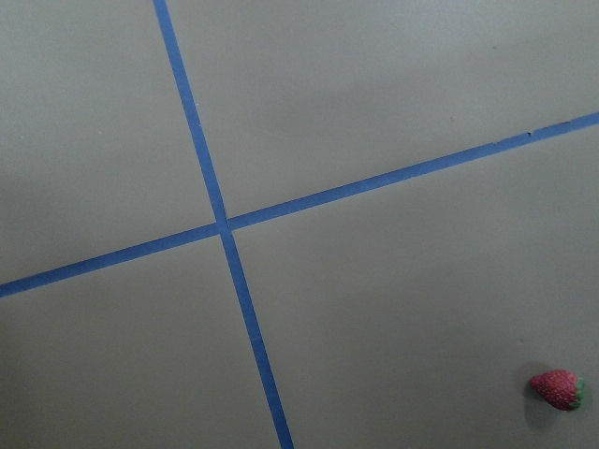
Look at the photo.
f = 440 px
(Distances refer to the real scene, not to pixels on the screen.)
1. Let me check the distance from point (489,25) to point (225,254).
29.6 centimetres
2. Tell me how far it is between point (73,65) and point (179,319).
22.3 centimetres
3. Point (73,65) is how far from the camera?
35.2 centimetres
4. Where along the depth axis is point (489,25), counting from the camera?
37.0 centimetres
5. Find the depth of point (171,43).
35.6 centimetres
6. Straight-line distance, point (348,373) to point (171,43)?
30.5 centimetres
